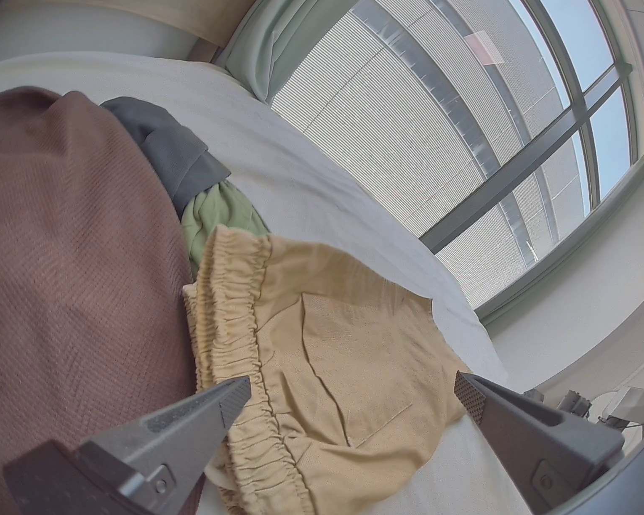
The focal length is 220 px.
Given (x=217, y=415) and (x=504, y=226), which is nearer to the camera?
(x=217, y=415)

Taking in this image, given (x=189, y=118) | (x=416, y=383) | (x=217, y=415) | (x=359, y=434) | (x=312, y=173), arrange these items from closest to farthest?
1. (x=217, y=415)
2. (x=359, y=434)
3. (x=416, y=383)
4. (x=189, y=118)
5. (x=312, y=173)

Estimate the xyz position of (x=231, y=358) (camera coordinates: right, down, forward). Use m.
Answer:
(-0.047, 0.050, 0.101)

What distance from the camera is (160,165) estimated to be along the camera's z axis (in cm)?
13.7

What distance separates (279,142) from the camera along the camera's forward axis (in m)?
0.523

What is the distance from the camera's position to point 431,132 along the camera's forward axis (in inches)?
41.48

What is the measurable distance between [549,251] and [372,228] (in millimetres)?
2000

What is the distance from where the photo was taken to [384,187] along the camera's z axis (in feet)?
4.078

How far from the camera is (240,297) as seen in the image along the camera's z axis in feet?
0.388

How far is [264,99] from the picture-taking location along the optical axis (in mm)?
817

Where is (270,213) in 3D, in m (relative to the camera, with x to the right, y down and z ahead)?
(-0.068, -0.057, 0.284)

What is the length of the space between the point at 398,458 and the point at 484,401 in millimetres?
125

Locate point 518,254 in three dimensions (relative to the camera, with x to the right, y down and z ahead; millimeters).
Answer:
(1636, -51, 1392)

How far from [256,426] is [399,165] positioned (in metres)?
1.349

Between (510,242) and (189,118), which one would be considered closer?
(189,118)

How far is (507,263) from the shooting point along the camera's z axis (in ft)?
4.733

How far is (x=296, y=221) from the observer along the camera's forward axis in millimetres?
320

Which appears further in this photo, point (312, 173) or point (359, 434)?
point (312, 173)

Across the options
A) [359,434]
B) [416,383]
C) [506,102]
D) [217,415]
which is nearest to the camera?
[217,415]

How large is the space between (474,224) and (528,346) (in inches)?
48.22

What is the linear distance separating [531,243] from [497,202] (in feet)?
2.275

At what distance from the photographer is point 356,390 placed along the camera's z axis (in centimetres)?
15.1

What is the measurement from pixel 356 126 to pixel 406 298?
1.007m
